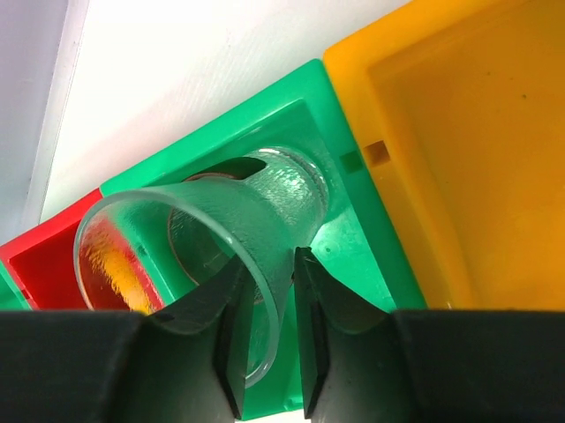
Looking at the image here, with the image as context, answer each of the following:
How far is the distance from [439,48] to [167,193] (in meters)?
0.132

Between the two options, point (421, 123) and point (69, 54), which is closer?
point (421, 123)

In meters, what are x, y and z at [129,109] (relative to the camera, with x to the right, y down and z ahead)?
(-0.104, -0.069, 0.238)

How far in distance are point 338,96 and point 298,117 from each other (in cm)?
1.8

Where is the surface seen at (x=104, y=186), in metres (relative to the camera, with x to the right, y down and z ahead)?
(-0.080, -0.011, 0.156)

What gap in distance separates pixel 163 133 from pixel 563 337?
0.235 m

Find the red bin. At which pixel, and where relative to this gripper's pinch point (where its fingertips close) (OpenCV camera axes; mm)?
(35, 265), offset (-157, 18, 76)

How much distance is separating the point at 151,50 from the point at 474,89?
18.4 centimetres

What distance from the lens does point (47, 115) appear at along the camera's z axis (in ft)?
0.890

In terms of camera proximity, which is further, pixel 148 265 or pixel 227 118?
pixel 148 265

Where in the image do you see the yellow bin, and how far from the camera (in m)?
(458,132), 0.162 m

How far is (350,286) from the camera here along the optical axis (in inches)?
8.32

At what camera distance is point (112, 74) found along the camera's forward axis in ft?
0.768

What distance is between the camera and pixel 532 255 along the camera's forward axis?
167 millimetres

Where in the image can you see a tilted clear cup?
(212, 234)

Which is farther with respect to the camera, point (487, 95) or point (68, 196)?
point (68, 196)

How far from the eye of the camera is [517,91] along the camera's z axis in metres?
0.148

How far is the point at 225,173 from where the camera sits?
0.147 m

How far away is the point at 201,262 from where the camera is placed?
0.173 metres

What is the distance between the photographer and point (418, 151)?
17.1 centimetres
